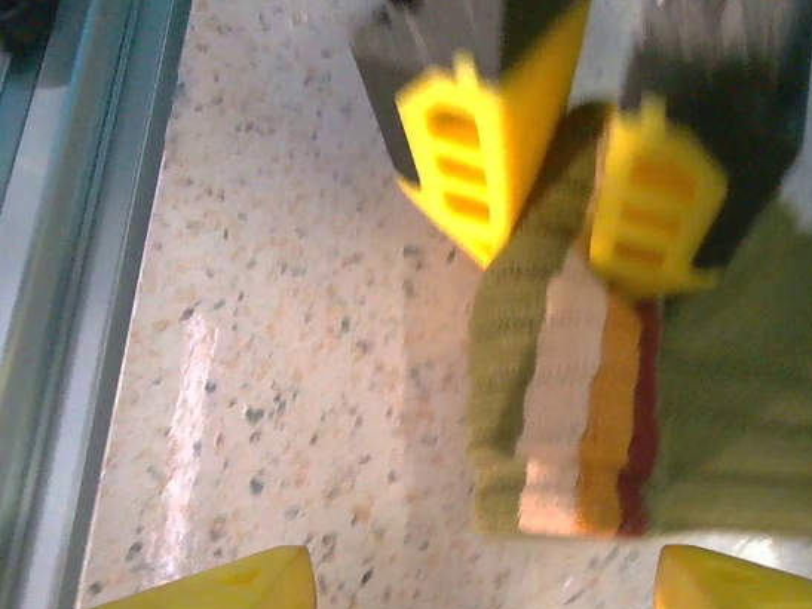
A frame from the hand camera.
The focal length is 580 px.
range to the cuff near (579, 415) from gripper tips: 3.3 cm.
